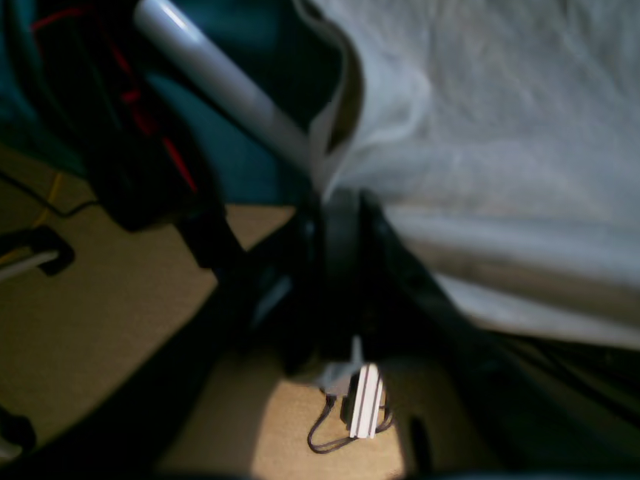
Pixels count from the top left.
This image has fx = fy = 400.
> What's nearer the camera in this picture, the white marker at (212, 64) or point (135, 257)?
the white marker at (212, 64)
> What's nearer the camera in this picture, point (16, 245) or the T-shirt at (559, 132)?
the T-shirt at (559, 132)
> What's nearer the camera in this picture, point (284, 70) or point (354, 478)?
point (284, 70)
> What's nearer the camera in this picture, point (56, 319) or point (311, 112)?
point (311, 112)
